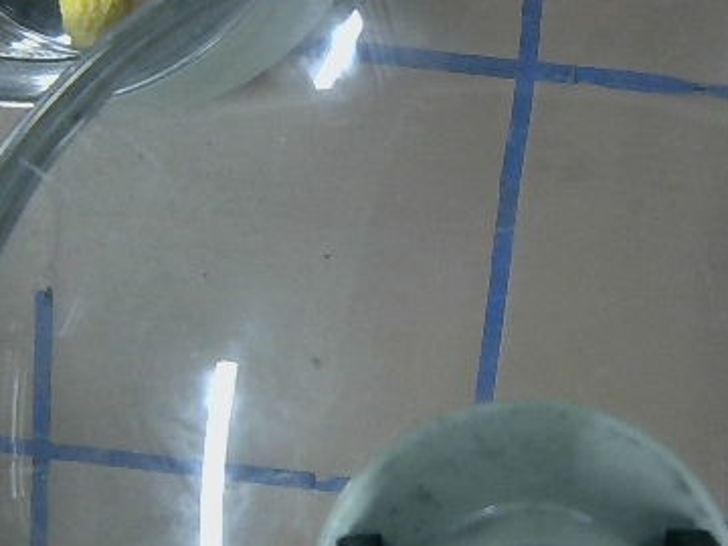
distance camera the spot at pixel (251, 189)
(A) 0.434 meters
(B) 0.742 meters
A

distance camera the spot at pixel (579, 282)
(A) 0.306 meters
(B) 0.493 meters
B

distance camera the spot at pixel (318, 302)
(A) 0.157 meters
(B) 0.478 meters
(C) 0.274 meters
B

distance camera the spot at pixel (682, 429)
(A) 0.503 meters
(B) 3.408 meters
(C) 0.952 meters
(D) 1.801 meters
A

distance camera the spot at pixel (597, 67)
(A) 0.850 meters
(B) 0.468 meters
B

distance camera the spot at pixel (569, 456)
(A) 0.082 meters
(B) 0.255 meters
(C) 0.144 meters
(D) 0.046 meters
C

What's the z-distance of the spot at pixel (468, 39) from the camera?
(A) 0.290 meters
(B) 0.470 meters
B

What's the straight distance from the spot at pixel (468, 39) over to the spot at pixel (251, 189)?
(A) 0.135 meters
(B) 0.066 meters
A

